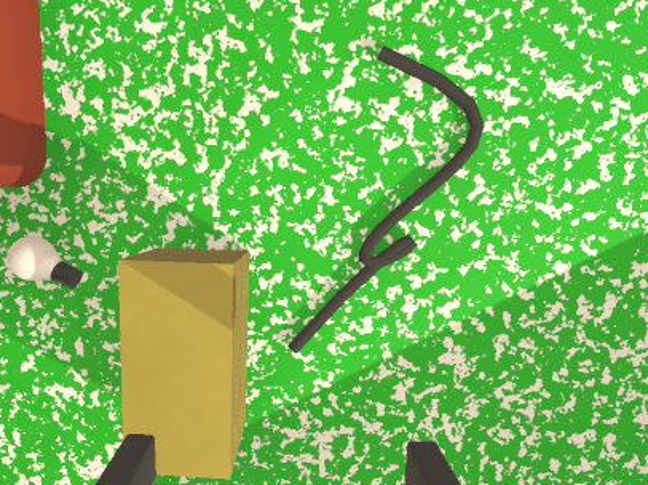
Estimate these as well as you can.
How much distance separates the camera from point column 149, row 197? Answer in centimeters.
25.2 cm.
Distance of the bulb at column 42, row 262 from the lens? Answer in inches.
9.1 in.
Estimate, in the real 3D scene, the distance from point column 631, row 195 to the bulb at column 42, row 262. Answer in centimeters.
30.9 cm.
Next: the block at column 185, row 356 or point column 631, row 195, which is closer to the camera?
The block at column 185, row 356.
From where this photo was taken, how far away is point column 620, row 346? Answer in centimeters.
27.1 cm.
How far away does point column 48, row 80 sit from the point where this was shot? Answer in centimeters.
24.5 cm.
